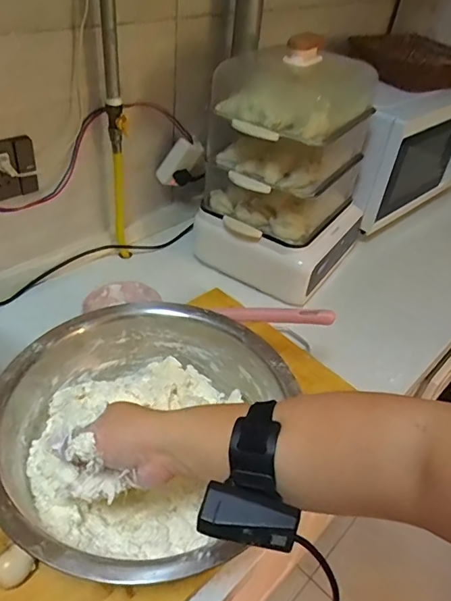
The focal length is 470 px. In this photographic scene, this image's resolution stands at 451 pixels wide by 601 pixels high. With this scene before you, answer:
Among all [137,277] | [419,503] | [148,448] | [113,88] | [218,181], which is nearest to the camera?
[419,503]

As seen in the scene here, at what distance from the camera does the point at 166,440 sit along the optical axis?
0.385m

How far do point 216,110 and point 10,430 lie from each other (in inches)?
22.85

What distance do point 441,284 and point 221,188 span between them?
858 millimetres

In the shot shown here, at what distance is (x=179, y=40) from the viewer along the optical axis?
0.843 metres

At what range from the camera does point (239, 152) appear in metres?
0.835

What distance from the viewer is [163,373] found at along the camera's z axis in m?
0.638

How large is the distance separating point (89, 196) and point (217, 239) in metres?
0.246

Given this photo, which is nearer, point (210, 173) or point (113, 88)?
point (113, 88)

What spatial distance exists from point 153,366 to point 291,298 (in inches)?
12.60

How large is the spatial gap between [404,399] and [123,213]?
27.48 inches

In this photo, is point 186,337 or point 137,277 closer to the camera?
point 186,337

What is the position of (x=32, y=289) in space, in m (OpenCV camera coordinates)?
(-0.350, -0.020, 0.856)

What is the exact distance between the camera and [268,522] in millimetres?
329

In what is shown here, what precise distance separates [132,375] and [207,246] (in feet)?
1.113

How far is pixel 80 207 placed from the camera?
34.24 inches

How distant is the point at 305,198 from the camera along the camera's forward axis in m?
0.778

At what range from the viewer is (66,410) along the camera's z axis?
1.871 ft

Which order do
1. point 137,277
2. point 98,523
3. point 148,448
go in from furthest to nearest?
point 137,277 → point 98,523 → point 148,448

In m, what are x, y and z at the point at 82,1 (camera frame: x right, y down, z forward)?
(-0.203, -0.425, 0.672)

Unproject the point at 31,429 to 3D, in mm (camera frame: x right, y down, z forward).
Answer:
(-232, 154, 566)

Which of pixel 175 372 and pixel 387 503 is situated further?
pixel 175 372

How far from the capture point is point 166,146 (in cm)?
92.3
